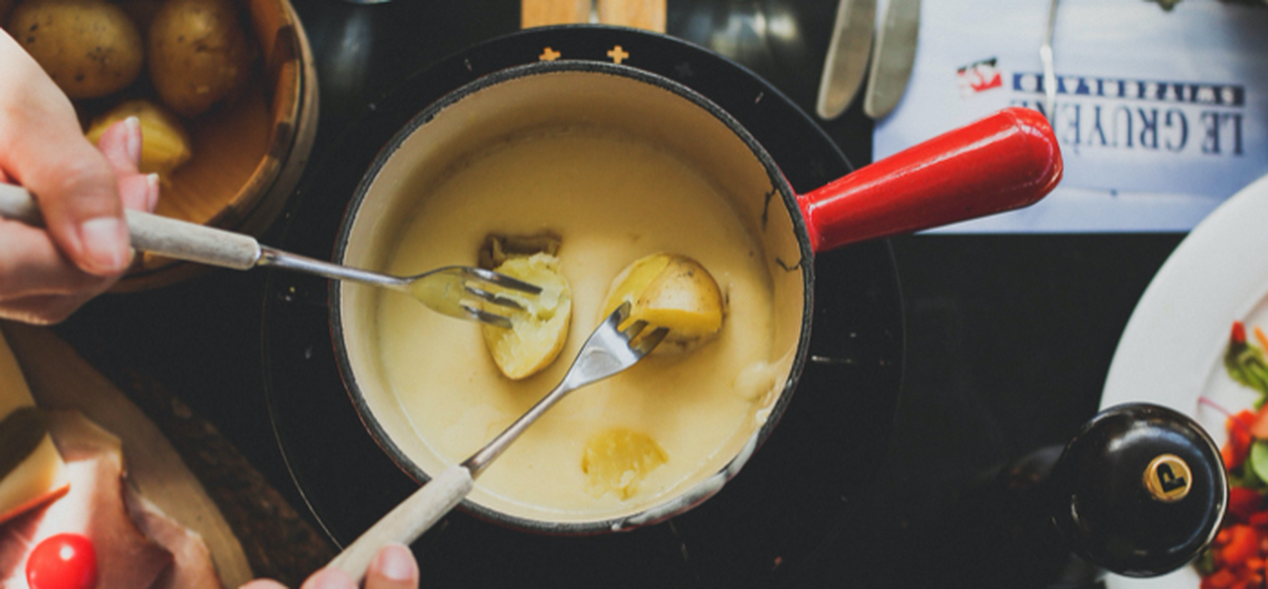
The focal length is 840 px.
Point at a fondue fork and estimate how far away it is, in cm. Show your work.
Location: (461, 477)
Edge pixels: (341, 568), (645, 325)
Span in pixels = √((645 − 341)² + (568 − 325)²) = 389 px
Actual span ≈ 15.3 cm
Depth = focal length × actual span ÷ span in pixels = 840 × 15.3 ÷ 389 = 33.0 cm
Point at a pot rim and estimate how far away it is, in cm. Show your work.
Location: (754, 437)
Edge pixels: (359, 183), (787, 405)
Span in pixels = √((787 − 359)² + (405 − 183)²) = 482 px
Actual span ≈ 20.8 cm
Depth = focal length × actual span ÷ span in pixels = 840 × 20.8 ÷ 482 = 36.2 cm
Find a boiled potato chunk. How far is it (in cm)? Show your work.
Location: (533, 321)
Edge pixels: (517, 379), (547, 254)
Span in pixels = √((547 − 517)² + (379 − 254)²) = 129 px
Actual span ≈ 6.8 cm
Depth = focal length × actual span ÷ span in pixels = 840 × 6.8 ÷ 129 = 44.3 cm
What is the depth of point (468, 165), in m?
0.47
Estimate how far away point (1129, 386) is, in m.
0.52
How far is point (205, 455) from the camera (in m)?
0.52
